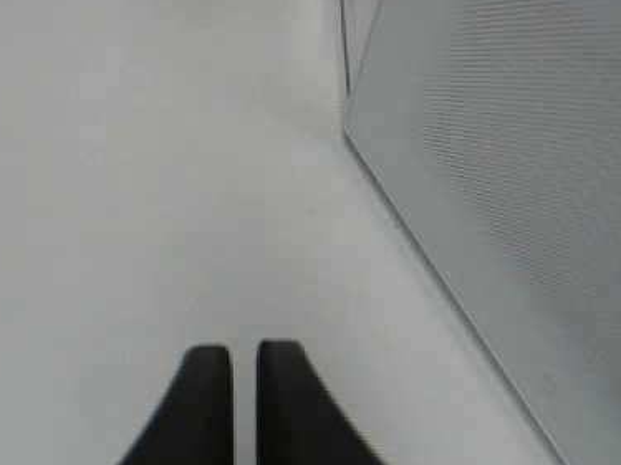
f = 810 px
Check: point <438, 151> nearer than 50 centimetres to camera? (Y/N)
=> Y.
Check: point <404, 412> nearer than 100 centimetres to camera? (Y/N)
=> Y.
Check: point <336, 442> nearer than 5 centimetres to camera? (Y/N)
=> N.
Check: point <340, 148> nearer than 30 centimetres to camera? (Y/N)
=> N.
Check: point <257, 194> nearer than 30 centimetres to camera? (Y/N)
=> N.
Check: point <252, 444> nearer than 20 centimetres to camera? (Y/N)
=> N.
